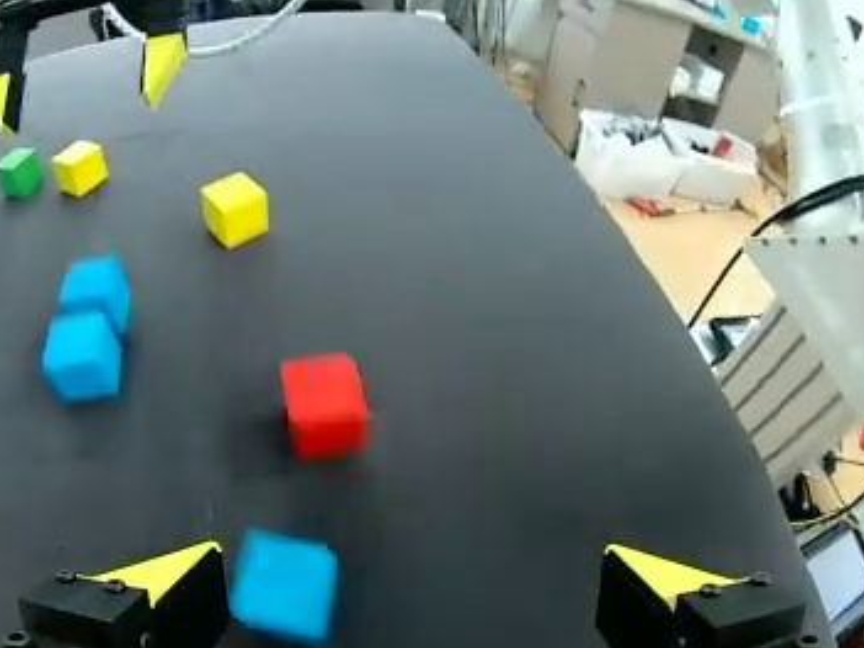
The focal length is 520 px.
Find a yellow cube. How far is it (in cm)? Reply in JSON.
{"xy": [235, 210], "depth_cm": 28.1}
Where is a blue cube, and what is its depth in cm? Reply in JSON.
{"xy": [284, 585], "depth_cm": 16.0}
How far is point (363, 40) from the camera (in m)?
0.552
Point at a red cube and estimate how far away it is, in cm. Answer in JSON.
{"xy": [323, 390], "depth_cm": 20.9}
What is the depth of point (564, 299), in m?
0.304
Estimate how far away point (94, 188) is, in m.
0.330
